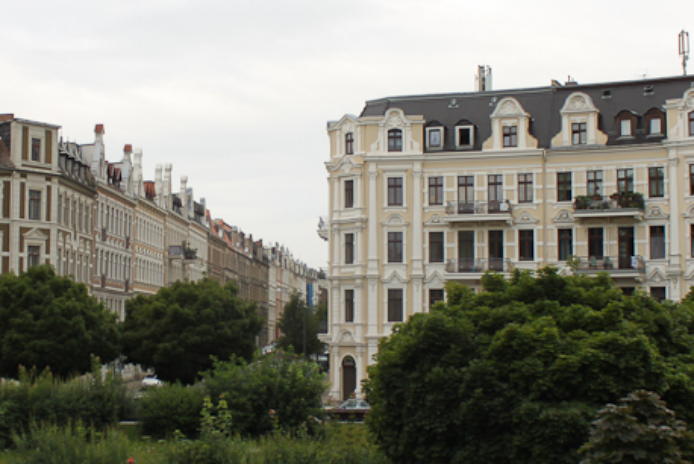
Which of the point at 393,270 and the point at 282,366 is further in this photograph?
the point at 393,270

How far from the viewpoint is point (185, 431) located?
1371 inches

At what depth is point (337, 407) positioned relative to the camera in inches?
1892

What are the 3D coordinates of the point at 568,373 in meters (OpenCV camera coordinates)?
(3.79, 2.46, 18.57)

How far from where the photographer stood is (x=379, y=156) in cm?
5581

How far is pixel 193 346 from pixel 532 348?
103ft

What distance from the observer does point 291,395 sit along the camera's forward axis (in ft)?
106

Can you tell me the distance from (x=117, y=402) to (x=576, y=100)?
31647 mm

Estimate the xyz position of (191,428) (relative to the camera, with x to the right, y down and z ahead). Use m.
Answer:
(-5.26, 6.65, 34.80)

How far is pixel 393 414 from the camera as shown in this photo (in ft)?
66.6

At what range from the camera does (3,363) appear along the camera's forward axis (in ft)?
143

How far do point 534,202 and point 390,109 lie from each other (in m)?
8.95

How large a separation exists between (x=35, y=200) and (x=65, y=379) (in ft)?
56.3

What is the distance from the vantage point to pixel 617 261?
5500cm

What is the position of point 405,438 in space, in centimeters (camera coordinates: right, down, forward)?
(107, 391, 1990)

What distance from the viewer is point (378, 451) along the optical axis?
21766 mm

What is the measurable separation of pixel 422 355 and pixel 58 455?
8.24 m

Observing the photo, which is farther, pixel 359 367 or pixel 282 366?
pixel 359 367

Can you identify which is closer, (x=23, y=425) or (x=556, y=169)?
(x=23, y=425)

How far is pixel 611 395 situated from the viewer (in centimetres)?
1856

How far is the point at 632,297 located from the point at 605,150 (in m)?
34.7

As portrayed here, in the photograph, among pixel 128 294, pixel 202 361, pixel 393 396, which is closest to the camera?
pixel 393 396

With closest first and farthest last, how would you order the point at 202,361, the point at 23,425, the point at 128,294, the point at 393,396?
the point at 393,396 < the point at 23,425 < the point at 202,361 < the point at 128,294
